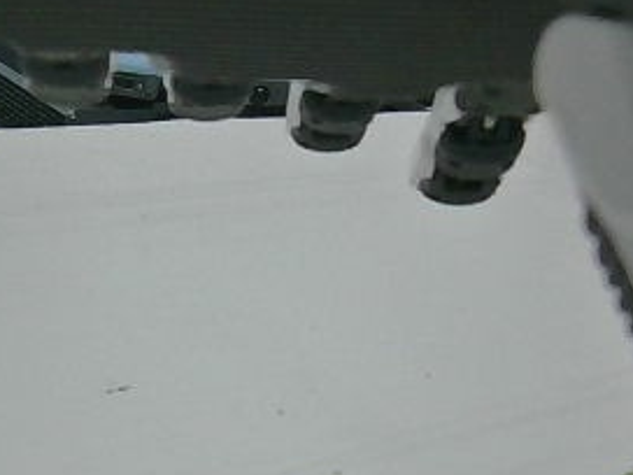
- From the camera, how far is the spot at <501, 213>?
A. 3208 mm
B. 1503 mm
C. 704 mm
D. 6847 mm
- C. 704 mm
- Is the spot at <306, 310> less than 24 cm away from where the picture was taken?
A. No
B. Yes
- A. No
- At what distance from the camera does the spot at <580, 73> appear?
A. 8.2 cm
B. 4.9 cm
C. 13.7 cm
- A. 8.2 cm
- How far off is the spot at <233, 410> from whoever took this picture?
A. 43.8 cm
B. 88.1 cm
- A. 43.8 cm
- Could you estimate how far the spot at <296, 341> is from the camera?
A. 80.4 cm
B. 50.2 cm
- B. 50.2 cm
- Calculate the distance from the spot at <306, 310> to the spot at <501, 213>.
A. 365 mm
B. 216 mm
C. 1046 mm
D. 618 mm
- B. 216 mm
